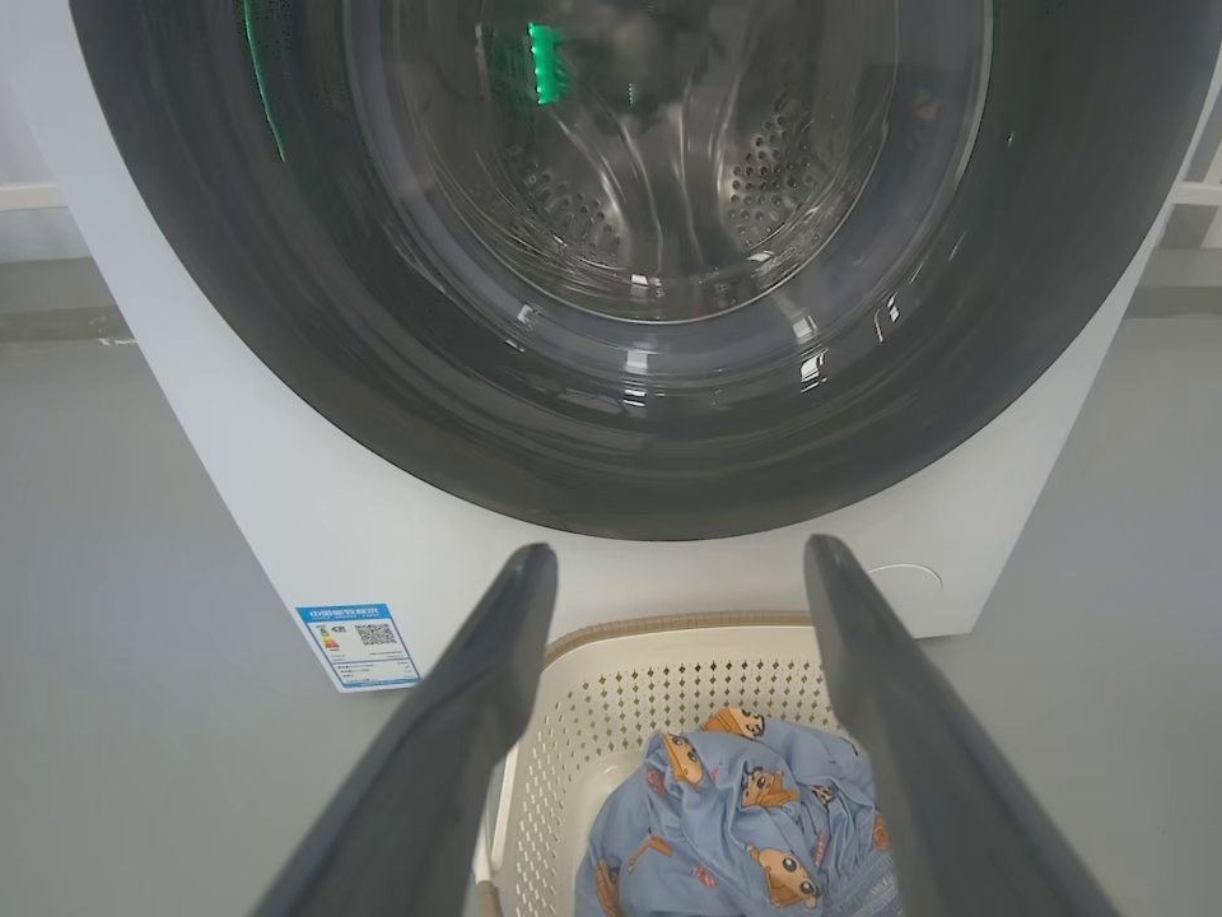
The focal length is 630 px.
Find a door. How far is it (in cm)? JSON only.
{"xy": [647, 422], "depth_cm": 38.1}
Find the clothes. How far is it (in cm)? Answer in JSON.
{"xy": [738, 815], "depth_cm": 38.8}
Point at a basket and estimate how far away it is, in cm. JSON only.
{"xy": [635, 694], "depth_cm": 48.8}
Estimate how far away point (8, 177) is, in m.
0.851
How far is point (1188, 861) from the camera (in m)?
0.449
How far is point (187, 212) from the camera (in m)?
0.268
